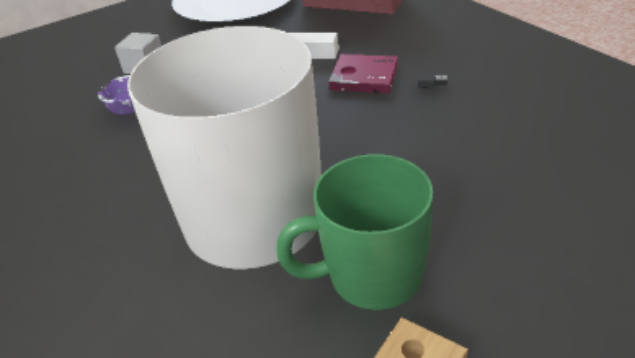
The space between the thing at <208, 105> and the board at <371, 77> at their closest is 0.14 m.
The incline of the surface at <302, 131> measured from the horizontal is 89 degrees.
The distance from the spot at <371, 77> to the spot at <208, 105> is 0.20 m.
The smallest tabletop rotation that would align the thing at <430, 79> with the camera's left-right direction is 6 degrees.
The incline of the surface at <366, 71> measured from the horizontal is 0 degrees.
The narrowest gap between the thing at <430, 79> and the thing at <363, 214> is 0.21 m.
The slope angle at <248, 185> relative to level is 88 degrees.
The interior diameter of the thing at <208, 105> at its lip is 0.12 m.
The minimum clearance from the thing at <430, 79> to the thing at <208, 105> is 0.17 m.
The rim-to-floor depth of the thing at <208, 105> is 0.13 m.
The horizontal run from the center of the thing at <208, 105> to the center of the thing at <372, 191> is 0.11 m.
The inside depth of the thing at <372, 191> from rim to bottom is 0.07 m.
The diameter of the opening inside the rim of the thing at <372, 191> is 0.07 m.
